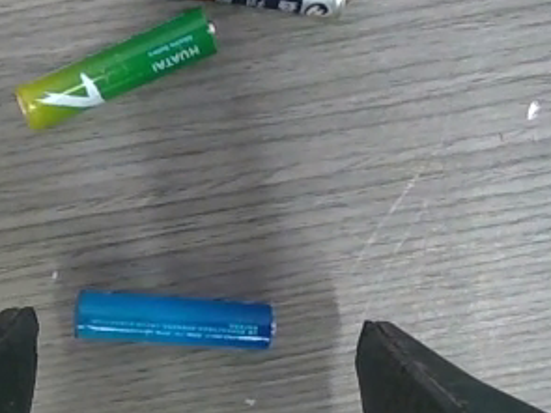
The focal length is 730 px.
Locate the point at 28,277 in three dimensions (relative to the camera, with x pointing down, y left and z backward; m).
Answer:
(0.016, 0.055, -0.158)

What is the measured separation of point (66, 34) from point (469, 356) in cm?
11.6

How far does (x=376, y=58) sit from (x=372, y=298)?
0.053 m

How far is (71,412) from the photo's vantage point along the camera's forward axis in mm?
161

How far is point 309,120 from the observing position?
163 millimetres

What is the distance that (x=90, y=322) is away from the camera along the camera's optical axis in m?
0.153

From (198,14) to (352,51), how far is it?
35 millimetres

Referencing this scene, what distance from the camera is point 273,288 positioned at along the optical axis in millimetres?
165

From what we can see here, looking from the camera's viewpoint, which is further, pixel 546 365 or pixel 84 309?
pixel 546 365

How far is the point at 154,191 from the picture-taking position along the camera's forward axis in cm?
16.0

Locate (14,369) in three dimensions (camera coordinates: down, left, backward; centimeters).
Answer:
(3.0, 4.8, -12.9)

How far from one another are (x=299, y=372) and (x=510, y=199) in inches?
2.42

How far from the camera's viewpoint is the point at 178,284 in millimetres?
162

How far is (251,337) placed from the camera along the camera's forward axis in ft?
0.513

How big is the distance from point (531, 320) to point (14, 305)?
11.8cm

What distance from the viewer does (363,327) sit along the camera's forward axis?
157mm

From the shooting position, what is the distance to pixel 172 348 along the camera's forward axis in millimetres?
163

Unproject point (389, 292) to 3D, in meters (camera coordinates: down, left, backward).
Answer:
(0.020, -0.026, -0.168)

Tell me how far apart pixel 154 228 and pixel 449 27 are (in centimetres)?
7.8
